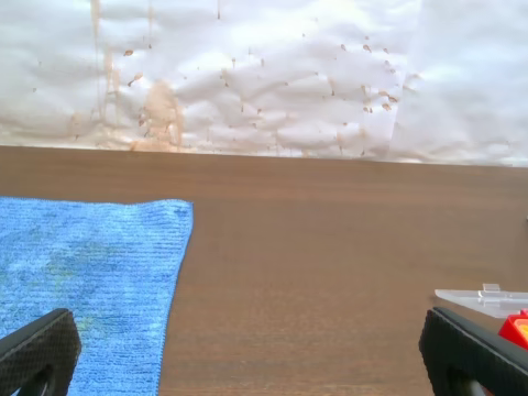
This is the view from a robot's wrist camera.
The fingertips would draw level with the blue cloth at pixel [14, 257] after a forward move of 21 cm.
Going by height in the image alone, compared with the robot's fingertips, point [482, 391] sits lower.
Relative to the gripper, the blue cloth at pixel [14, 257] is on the left.
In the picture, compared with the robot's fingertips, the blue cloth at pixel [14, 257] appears higher.
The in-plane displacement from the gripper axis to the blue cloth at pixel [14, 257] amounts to 24 cm left and 14 cm down.
